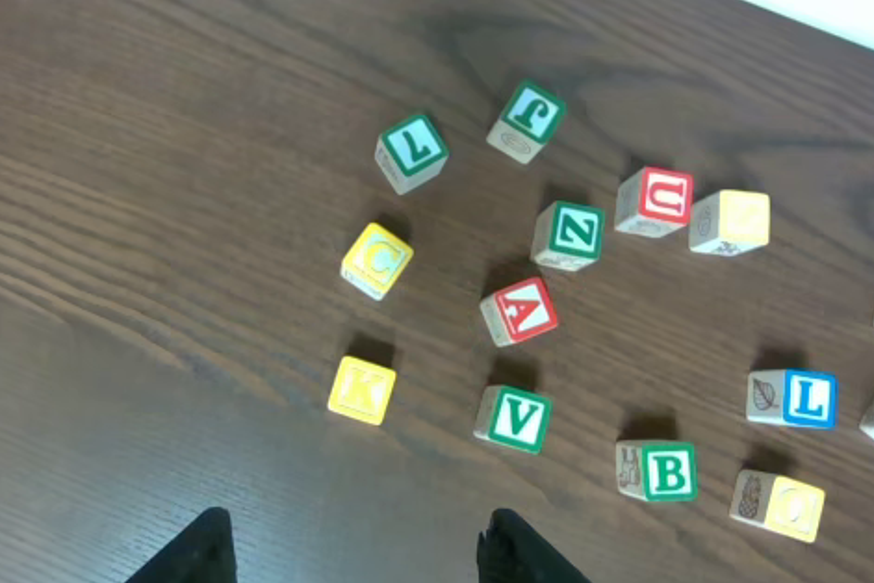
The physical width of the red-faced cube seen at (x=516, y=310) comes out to 38 millimeters.
